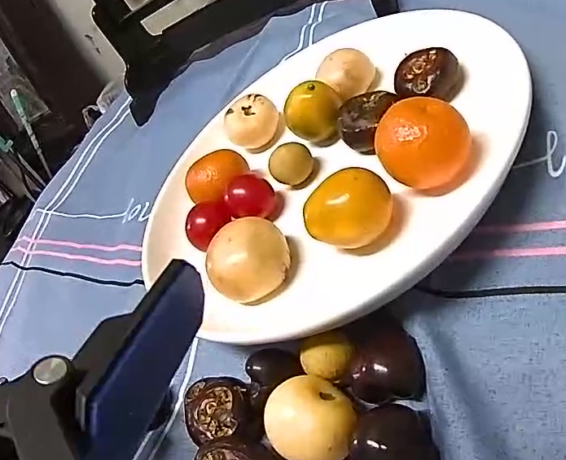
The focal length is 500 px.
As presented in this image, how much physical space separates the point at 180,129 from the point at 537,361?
413 mm

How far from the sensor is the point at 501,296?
191 millimetres

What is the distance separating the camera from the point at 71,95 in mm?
1612

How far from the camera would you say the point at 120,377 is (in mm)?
85

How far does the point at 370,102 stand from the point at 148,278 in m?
0.168

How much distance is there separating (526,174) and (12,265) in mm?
536

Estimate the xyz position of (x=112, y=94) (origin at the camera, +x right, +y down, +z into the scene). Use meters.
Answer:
(-0.489, -0.349, 1.312)

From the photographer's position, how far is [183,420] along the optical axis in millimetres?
261

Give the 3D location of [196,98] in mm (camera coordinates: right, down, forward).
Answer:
(-95, -135, 518)

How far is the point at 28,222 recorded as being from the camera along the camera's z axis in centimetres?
55.5

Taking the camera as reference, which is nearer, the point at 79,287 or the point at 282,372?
the point at 282,372

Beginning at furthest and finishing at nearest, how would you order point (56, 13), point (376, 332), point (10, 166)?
point (10, 166)
point (56, 13)
point (376, 332)

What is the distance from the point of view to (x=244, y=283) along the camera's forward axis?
0.250 meters

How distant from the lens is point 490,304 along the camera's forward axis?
0.193 metres

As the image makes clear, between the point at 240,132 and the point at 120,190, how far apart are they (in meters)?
0.200

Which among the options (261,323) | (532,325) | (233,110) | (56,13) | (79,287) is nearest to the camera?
(532,325)

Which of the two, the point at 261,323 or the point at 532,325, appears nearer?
the point at 532,325

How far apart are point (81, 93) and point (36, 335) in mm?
1439

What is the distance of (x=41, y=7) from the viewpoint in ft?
4.848

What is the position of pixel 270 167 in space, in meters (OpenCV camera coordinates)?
(-0.008, -0.038, 0.310)

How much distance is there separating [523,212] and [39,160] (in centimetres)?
193.2

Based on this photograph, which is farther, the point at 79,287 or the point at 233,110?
the point at 79,287

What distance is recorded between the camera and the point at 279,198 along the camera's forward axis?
316mm
